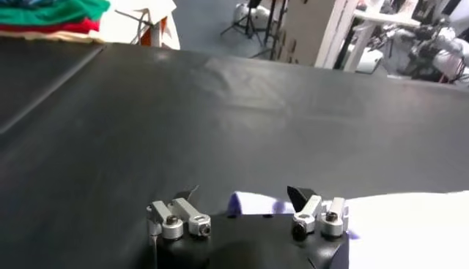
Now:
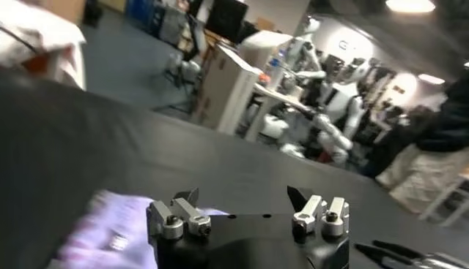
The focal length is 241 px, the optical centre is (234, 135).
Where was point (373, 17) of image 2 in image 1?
out of view
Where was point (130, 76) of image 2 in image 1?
[204, 37]
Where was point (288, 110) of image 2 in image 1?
[388, 34]
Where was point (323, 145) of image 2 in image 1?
[441, 68]
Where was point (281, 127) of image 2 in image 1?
[374, 58]
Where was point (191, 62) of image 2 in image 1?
[259, 7]
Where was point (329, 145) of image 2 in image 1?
[450, 68]
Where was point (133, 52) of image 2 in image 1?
[200, 12]
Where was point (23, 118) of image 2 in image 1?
[180, 86]
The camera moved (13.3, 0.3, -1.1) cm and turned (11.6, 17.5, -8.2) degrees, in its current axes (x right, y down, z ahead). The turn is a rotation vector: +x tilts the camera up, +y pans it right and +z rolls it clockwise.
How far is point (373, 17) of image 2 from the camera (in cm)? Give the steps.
Match in image 1: out of view, so can't triangulate
Depth ≈ 549.5 cm
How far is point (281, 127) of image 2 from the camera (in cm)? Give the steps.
Match in image 1: (374, 58)
Lens distortion: small
With the camera's turn undone = (374, 58) rotated by (-11.6, -17.5, 8.2) degrees = (290, 128)
Parallax in x = 290 - 281 = 9 px, too small to triangulate
Depth ≈ 313.8 cm
